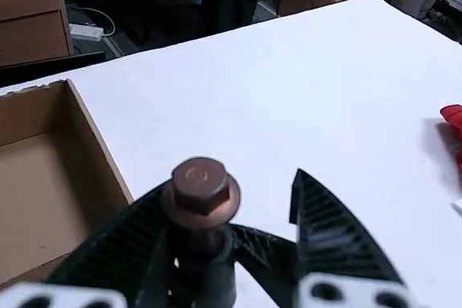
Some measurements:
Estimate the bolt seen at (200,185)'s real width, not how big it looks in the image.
Something like 15 mm.

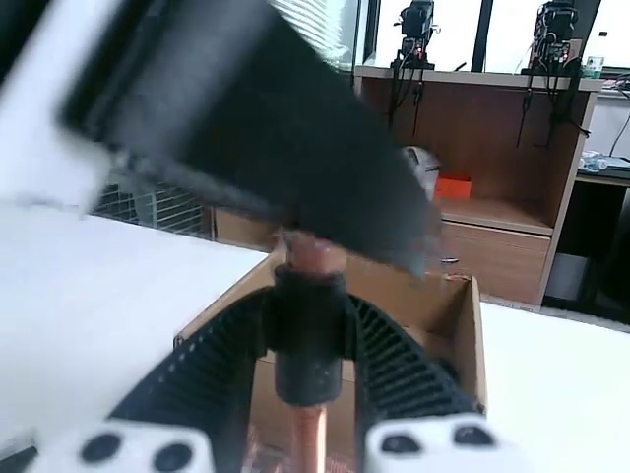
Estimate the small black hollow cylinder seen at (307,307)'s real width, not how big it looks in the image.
Something like 20 mm.

